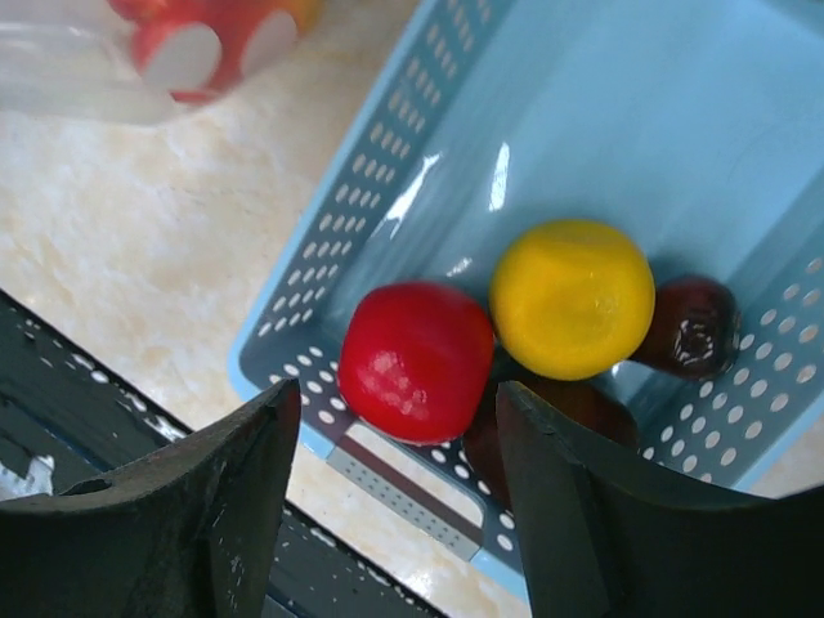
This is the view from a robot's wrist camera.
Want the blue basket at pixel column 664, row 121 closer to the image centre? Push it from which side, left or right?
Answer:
Right.
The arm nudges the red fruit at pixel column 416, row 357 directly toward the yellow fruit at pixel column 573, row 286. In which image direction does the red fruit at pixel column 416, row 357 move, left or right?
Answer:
Right.
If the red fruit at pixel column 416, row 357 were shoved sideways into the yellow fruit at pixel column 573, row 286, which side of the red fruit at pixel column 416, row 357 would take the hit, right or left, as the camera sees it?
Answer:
Right.
